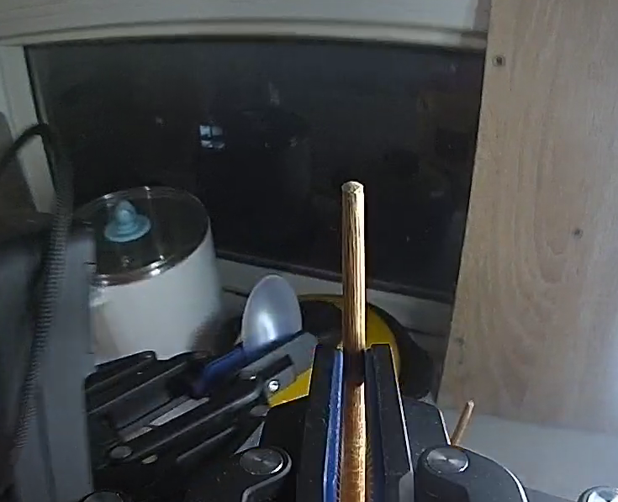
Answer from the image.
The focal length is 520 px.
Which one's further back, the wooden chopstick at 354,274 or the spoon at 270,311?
The spoon
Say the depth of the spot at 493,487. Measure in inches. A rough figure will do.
3 in
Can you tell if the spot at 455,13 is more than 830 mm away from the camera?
No
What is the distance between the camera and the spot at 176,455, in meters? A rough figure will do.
0.16 m
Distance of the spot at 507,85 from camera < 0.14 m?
No
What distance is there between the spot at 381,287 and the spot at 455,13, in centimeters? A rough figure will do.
34 cm
